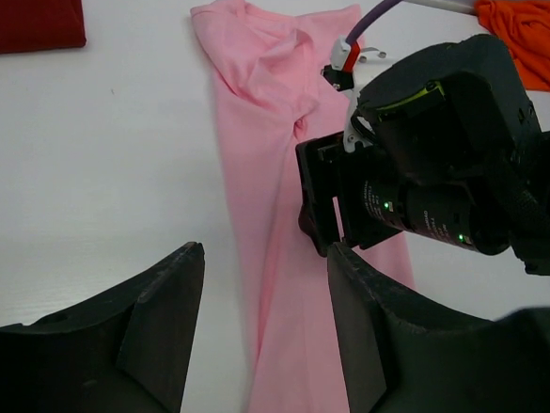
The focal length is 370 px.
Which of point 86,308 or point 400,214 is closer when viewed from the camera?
point 86,308

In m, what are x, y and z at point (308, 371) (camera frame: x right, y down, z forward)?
(0.033, 0.158, 0.350)

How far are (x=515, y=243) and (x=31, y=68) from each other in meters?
0.47

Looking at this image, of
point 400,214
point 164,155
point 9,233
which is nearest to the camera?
point 400,214

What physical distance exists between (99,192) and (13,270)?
3.88 inches

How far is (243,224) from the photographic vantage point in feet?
1.28

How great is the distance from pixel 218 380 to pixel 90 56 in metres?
0.38

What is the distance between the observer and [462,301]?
435 millimetres

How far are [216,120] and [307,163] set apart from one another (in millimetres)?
187

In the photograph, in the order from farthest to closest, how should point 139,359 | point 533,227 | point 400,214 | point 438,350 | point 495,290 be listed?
1. point 495,290
2. point 400,214
3. point 533,227
4. point 139,359
5. point 438,350

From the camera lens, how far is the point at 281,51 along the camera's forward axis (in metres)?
0.48

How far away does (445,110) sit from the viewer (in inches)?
6.79

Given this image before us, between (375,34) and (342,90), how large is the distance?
1.218ft

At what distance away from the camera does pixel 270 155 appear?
1.394ft

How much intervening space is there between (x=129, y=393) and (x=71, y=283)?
0.961 ft

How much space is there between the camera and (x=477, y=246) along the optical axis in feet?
0.67

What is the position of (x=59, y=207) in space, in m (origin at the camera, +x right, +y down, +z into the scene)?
(-0.204, 0.001, 0.350)

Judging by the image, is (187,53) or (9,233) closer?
(9,233)

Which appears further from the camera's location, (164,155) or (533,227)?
(164,155)

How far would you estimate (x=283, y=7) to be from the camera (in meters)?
0.54

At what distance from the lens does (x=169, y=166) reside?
39.6 cm

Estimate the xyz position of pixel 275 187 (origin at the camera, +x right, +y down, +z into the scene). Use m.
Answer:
(0.001, -0.021, 0.414)

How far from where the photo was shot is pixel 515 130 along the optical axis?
169 millimetres
